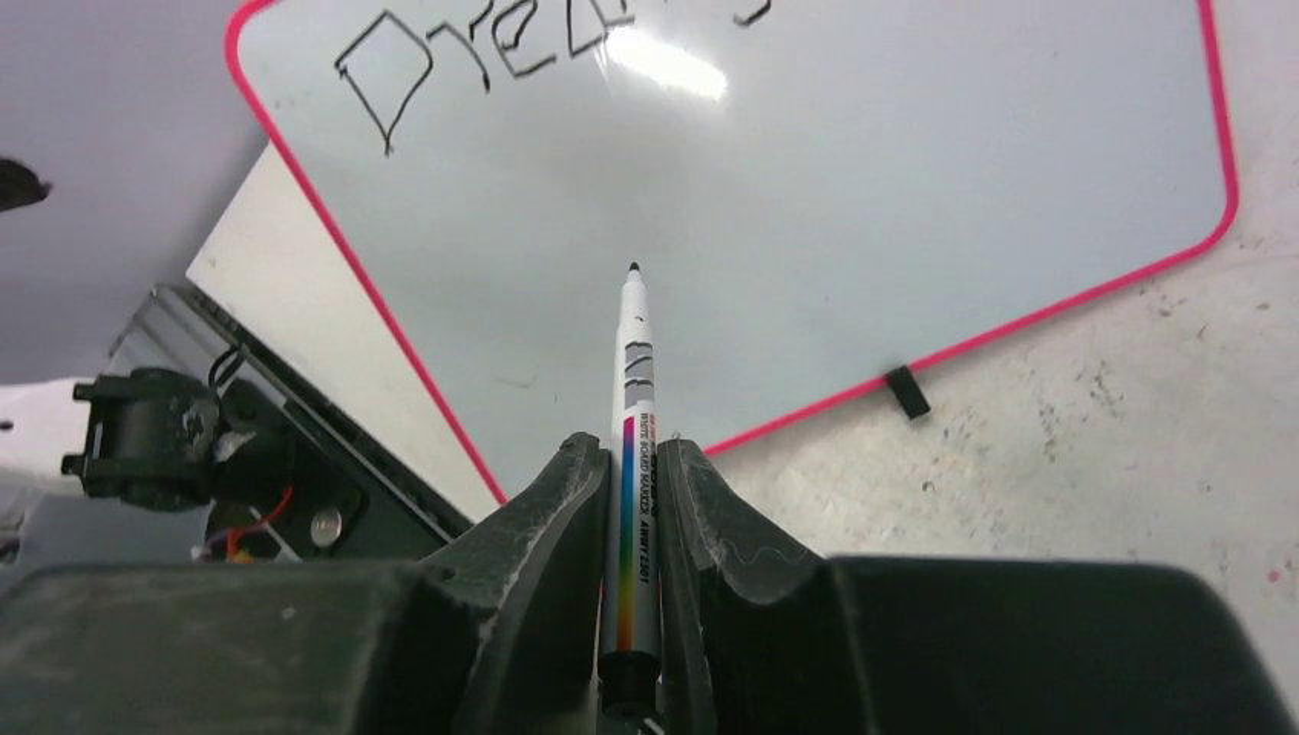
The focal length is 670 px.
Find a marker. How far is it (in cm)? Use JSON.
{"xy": [628, 604], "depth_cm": 10.9}
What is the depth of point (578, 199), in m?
0.33
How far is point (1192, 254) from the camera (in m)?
0.34
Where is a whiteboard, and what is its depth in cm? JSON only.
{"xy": [881, 175], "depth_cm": 32.3}
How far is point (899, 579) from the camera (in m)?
0.03
